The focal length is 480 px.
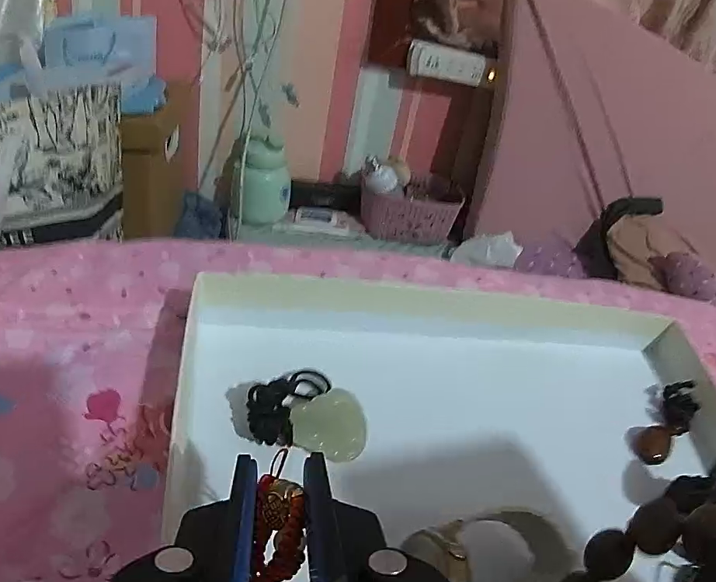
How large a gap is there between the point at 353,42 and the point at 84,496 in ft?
2.752

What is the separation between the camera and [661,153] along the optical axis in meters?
0.897

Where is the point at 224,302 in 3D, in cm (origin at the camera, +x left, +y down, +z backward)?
(6.5, 0.5, -22.7)

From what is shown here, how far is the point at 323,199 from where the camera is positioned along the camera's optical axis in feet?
3.096

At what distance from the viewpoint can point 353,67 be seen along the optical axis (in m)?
0.821

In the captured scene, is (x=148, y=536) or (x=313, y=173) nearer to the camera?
(x=148, y=536)

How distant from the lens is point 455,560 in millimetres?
130

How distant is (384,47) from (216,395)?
78.9 cm

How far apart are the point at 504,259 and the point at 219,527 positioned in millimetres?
814

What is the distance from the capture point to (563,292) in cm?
33.0

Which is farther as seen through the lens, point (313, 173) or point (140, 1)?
point (313, 173)

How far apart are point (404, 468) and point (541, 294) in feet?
0.584

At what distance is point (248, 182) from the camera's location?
833mm

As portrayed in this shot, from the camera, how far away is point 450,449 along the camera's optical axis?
21.1 centimetres

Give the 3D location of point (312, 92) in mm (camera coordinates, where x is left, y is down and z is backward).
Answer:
(72, -368, -836)

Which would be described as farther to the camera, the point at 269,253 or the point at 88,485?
the point at 269,253

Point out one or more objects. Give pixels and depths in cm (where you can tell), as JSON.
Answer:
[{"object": "jade pendant", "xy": [328, 430], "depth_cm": 19.2}, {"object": "red beaded bracelet", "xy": [279, 535]}]

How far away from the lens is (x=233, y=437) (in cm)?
18.9
